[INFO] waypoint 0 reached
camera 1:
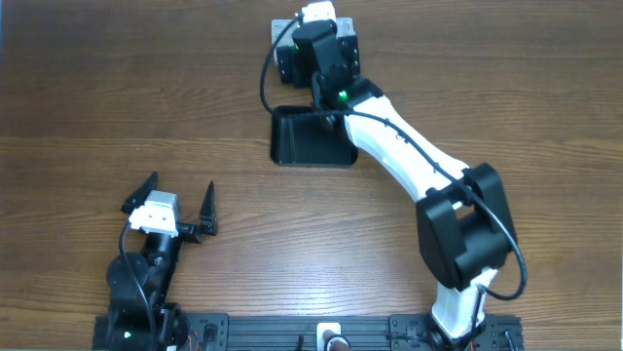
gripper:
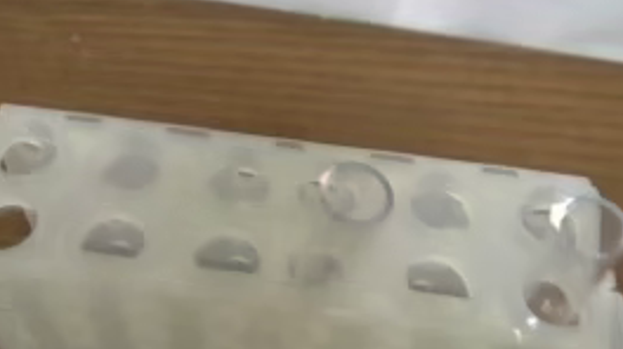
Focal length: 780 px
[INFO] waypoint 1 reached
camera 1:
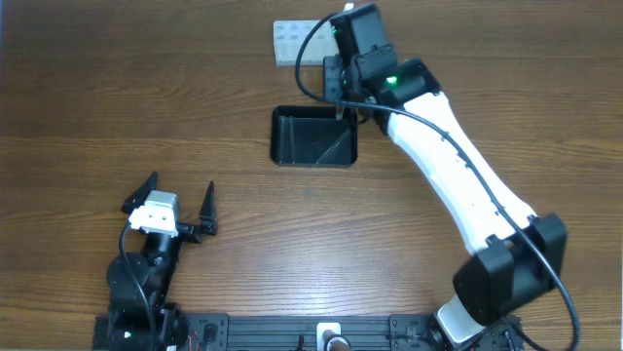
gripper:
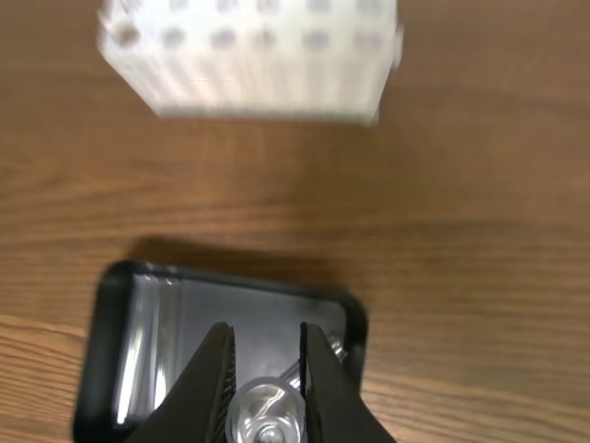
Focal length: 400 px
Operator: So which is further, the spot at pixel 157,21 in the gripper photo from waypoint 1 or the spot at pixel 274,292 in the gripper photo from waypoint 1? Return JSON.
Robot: {"value": "spot at pixel 274,292 in the gripper photo from waypoint 1"}
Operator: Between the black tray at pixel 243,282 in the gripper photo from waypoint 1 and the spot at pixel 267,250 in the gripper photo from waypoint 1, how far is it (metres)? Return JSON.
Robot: {"value_m": 0.030}
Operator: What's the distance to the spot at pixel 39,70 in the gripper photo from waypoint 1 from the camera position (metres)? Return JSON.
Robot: {"value_m": 0.344}
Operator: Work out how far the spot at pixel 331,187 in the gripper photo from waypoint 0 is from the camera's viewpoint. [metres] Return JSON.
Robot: {"value_m": 0.215}
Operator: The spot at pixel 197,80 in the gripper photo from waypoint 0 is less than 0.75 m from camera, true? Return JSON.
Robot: {"value": true}
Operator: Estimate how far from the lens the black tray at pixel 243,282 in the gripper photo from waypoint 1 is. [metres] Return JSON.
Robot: {"value_m": 0.300}
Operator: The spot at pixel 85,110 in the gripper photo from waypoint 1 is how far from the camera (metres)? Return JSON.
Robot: {"value_m": 0.335}
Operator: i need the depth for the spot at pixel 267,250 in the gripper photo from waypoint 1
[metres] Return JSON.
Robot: {"value_m": 0.308}
